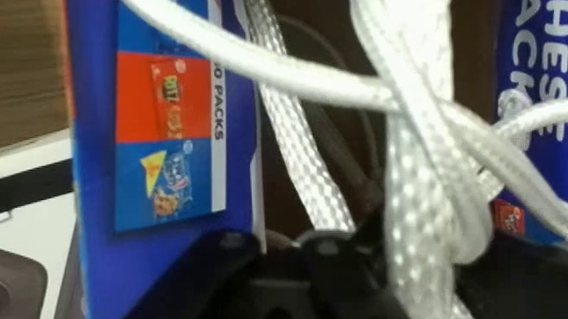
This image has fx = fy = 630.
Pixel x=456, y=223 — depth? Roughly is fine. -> The camera is separated from pixel x=456, y=223 by 134 millimetres.
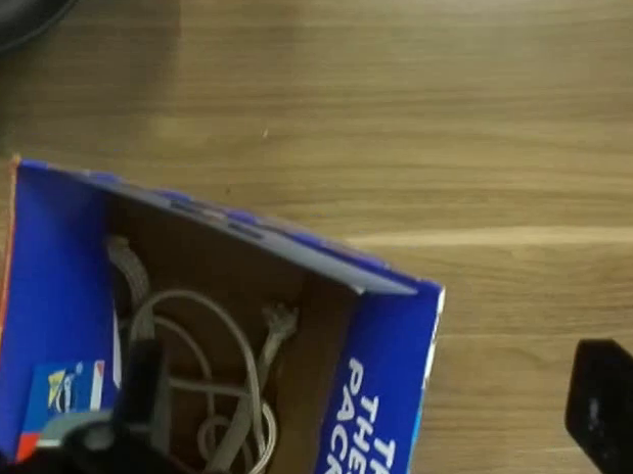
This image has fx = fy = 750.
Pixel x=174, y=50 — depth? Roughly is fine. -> The camera is separated from pixel x=174, y=50 by 483 millimetres.
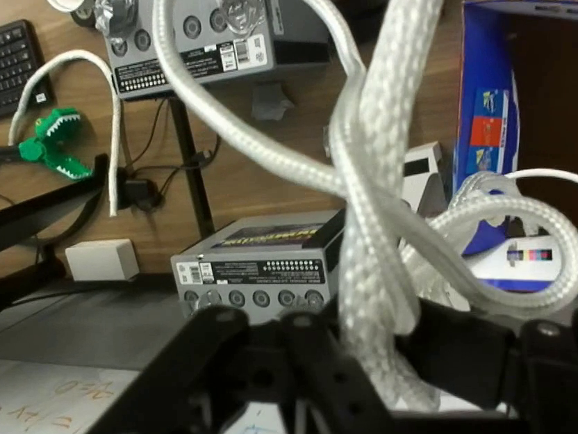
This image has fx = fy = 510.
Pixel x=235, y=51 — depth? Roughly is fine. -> The camera is separated from pixel x=235, y=51 by 592 millimetres.
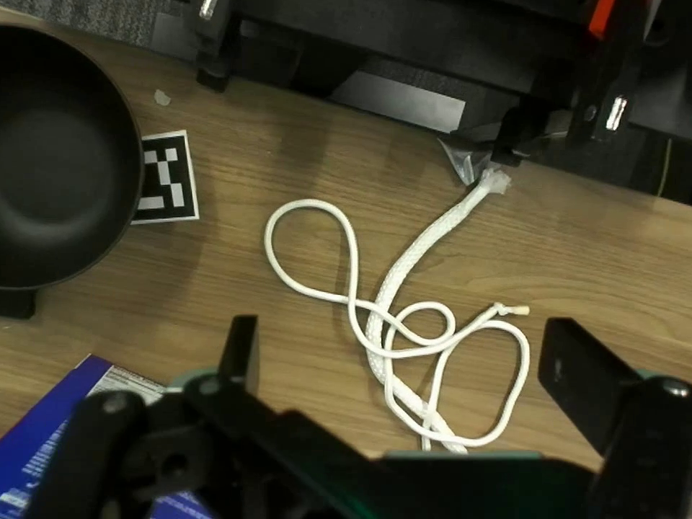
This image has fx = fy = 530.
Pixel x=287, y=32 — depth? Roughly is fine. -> The camera is separated from pixel x=287, y=32 by 325 millimetres.
